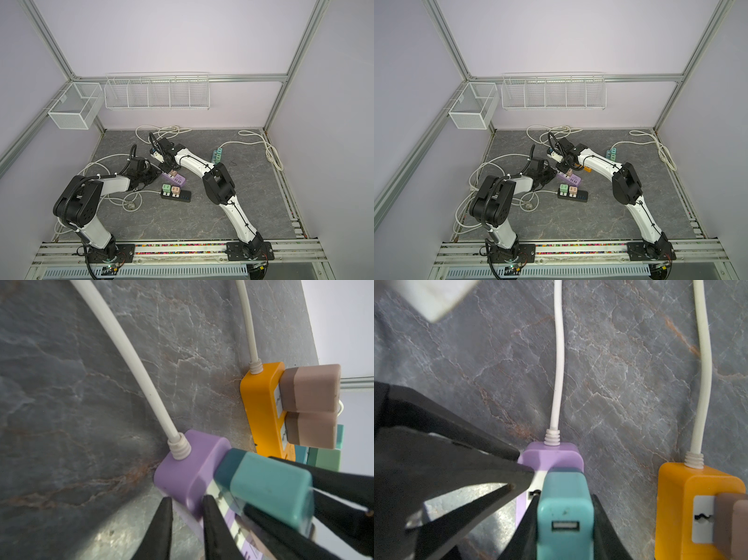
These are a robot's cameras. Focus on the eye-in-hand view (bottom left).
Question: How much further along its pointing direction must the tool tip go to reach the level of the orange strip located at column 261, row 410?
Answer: 0.096 m

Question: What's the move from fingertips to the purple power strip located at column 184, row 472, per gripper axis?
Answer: 0.002 m to the right, 0.016 m up and 0.009 m forward

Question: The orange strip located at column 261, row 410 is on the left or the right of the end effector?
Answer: right

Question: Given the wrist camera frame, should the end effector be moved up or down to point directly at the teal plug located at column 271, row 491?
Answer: up

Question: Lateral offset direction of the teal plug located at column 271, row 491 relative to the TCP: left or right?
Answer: right

